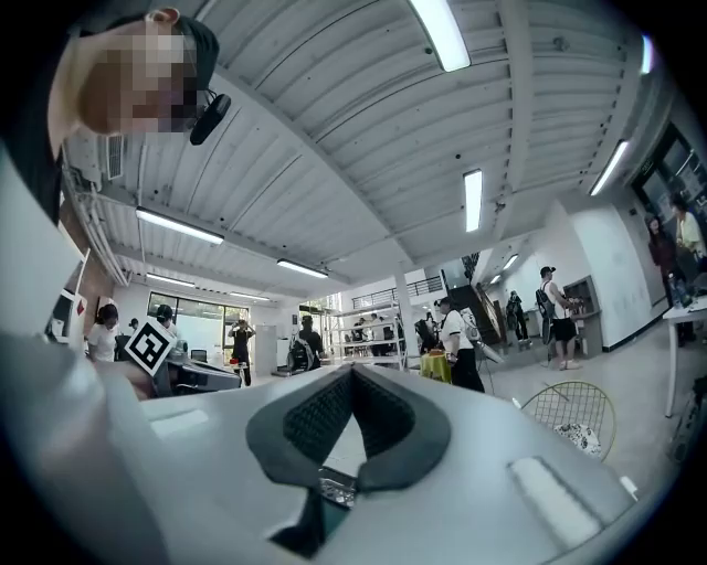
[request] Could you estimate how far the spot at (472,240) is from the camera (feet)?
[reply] Somewhere near 10.3 feet.
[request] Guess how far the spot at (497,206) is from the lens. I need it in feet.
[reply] Somewhere near 5.7 feet.
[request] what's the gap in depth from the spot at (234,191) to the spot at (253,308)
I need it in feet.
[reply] It's 11.8 feet farther away.
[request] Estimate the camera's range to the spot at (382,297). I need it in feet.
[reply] 18.4 feet.
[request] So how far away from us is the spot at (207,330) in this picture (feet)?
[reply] I'd say 13.6 feet.
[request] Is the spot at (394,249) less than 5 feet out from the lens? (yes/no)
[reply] no
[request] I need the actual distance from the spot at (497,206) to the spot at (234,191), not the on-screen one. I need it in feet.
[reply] That's roughly 11.0 feet.
